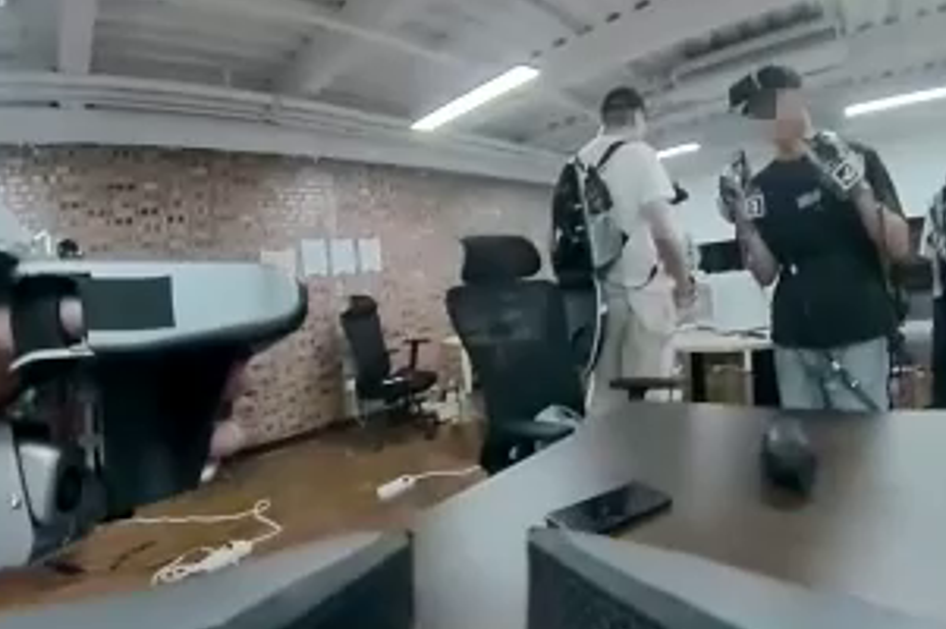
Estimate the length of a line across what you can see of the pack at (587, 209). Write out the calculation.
Real size ≈ 46.6 cm
Edge pixels: (587, 165), (587, 284)
Size in the image = 284 - 165 = 119 px
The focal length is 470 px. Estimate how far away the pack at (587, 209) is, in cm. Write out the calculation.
Distance from the camera = focal length · real size / size in the image = 470 · 46.6 / 119 = 184.1 cm
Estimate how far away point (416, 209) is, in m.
4.710
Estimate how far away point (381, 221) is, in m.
4.418
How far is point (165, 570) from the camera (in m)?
1.812
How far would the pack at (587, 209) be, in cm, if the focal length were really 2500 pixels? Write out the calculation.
Distance from the camera = focal length · real size / size in the image = 2500 · 46.6 / 119 = 979.0 cm
